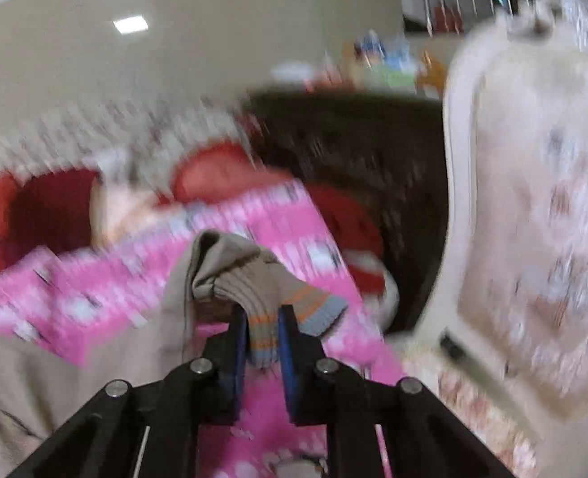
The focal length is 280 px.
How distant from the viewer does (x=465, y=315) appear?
0.332 m

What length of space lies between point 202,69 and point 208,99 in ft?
0.442

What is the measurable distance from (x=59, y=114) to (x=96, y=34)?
0.362 m

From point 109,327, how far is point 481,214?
1.565 feet

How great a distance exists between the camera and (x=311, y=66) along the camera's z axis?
1.108 meters

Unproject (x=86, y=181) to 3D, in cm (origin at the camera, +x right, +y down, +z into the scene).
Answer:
(-52.7, -15.2, 55.0)

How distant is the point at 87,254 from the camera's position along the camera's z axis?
14.83 inches

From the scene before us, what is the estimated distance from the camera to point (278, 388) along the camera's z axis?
238 millimetres

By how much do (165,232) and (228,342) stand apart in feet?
1.349

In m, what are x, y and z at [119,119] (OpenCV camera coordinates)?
(-0.528, -0.380, 0.671)

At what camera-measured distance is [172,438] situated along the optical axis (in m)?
0.047

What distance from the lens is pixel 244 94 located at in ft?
3.435

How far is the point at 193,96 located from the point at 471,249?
1065 mm

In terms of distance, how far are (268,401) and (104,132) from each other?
856 mm

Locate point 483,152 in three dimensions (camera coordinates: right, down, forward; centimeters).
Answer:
(23.7, -10.4, 26.8)

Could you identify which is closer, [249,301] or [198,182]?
[249,301]

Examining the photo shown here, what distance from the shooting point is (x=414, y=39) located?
1.210 m

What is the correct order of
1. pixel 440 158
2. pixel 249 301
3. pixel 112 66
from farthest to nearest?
pixel 112 66, pixel 440 158, pixel 249 301

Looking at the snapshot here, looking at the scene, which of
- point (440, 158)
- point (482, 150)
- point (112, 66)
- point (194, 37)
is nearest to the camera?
point (482, 150)

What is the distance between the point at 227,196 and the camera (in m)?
0.556

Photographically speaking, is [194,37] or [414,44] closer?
[194,37]

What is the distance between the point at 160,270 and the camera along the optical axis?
361 millimetres

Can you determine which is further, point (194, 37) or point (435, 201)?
point (194, 37)
